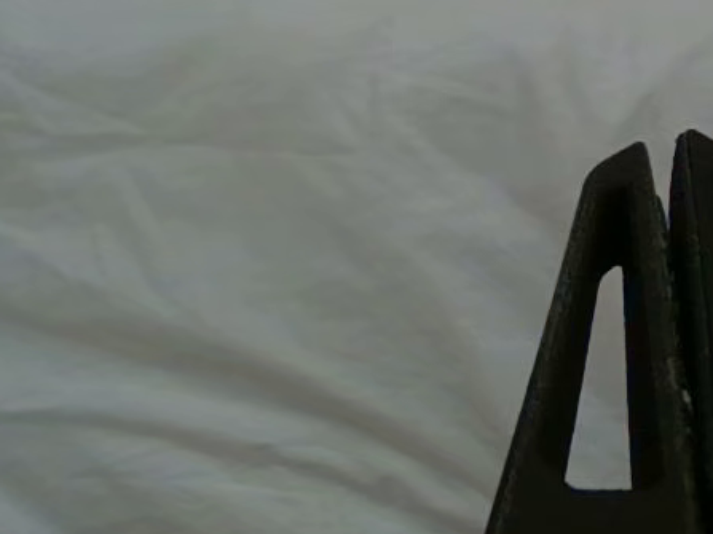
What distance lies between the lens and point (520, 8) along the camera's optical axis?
479mm

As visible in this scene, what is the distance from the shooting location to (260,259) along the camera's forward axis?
1.705 feet

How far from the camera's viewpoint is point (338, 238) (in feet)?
1.65

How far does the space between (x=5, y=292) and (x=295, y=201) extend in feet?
0.55

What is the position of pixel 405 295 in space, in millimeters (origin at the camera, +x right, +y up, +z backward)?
(25, -13, -497)

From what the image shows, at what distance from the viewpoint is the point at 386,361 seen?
20.00 inches

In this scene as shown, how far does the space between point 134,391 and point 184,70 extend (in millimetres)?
165

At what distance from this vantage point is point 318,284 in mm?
511

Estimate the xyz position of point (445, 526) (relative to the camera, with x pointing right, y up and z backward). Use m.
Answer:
(0.047, -0.132, -0.534)

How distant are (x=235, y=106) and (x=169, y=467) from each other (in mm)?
193

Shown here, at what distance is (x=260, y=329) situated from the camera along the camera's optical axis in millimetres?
526

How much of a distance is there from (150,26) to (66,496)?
25.3cm

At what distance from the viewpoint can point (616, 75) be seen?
456mm

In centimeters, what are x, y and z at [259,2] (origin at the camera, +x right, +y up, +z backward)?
(-4.5, 13.0, -52.0)

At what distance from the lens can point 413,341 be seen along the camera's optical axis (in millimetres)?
500

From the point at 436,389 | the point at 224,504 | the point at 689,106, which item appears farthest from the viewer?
the point at 224,504

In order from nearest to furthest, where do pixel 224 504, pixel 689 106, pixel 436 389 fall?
1. pixel 689 106
2. pixel 436 389
3. pixel 224 504

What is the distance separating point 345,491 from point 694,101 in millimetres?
263

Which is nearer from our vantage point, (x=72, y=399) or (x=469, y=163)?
(x=469, y=163)

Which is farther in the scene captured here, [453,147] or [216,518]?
[216,518]

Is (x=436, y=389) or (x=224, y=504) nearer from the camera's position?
(x=436, y=389)

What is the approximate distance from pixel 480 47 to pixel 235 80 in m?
0.12

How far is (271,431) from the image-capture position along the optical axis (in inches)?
21.47
